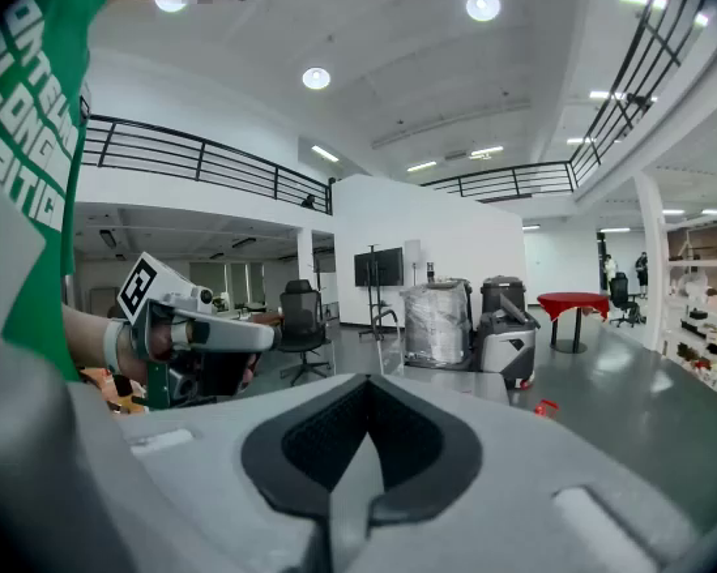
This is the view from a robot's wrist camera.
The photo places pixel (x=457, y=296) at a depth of 6 ft.
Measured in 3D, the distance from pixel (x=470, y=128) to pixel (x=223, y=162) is 24 ft.
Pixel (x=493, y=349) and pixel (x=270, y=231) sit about 16 ft from each other.
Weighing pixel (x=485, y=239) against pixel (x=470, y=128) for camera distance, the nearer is pixel (x=485, y=239).
